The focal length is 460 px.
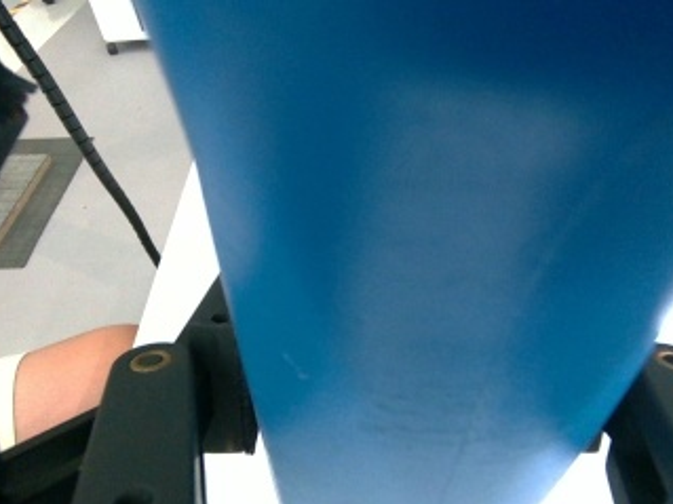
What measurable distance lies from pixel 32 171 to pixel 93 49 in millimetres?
537

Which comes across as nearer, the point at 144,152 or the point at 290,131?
the point at 290,131

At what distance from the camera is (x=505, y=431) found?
0.065m

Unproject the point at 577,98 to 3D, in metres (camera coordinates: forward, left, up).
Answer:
(0.034, -0.018, 0.011)

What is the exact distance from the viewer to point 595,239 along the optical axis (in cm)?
4.2

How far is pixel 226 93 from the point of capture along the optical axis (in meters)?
0.037

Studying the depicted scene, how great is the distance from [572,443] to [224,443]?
5.8cm

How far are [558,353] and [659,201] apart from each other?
0.071 ft

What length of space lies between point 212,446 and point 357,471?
27 mm

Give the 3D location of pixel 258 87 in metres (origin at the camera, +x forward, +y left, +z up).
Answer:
(0.036, 0.006, 0.013)

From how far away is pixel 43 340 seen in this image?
0.849 meters

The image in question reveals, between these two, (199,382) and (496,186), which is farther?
(199,382)

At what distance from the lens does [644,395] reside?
0.220 feet

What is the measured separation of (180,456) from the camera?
2.19 inches

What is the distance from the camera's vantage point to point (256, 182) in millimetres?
42

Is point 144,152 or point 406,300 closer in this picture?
point 406,300

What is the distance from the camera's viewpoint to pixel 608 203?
1.55 inches

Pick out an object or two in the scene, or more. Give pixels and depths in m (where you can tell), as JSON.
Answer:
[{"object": "trailing cable", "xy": [72, 131]}, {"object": "knee", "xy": [66, 374], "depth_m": 0.353}]
